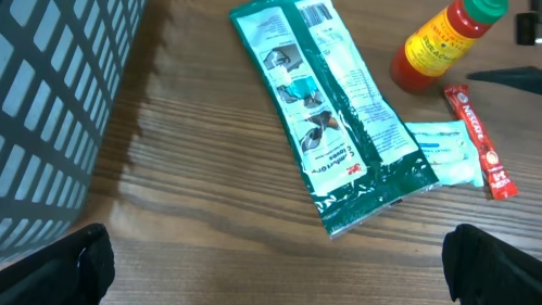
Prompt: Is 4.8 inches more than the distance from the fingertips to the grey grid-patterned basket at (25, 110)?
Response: nope

